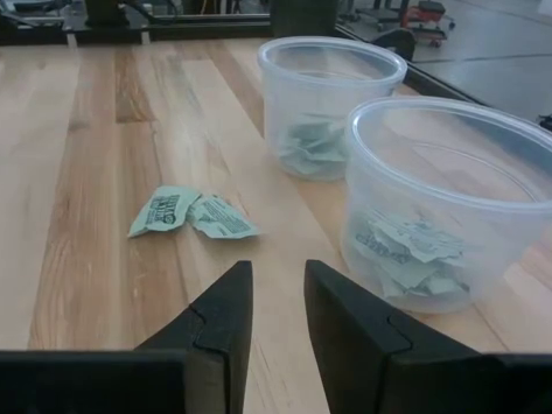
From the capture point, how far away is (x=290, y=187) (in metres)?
0.303

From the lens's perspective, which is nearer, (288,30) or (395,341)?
(395,341)

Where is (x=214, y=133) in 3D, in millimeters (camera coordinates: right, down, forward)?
(-60, -70, 363)

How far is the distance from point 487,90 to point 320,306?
3.410 meters

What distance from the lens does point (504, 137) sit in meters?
0.221

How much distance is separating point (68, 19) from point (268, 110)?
452 mm

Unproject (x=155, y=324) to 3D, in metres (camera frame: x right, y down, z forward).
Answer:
(-0.062, 0.061, 0.192)

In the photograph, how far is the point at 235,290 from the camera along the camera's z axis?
0.276 feet

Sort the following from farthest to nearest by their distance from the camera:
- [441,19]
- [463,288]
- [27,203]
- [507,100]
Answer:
1. [441,19]
2. [507,100]
3. [27,203]
4. [463,288]

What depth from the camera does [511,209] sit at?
15.1 centimetres

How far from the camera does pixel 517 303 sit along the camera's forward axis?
231 mm

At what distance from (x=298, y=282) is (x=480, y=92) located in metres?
3.223

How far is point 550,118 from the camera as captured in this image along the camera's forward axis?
8.795 ft

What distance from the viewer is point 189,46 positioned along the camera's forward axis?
23.04 inches

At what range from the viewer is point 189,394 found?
0.122 feet

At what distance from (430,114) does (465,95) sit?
26.4cm

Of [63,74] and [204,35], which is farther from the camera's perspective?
[204,35]

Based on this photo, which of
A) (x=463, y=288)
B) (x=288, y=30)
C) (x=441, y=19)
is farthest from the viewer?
(x=441, y=19)

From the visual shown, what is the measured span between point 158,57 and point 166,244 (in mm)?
385

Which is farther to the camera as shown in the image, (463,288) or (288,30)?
(288,30)

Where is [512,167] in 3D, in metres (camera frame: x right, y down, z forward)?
(0.129, -0.022, 0.220)

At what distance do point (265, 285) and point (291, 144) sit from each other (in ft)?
0.396

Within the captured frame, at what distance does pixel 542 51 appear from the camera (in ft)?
12.339
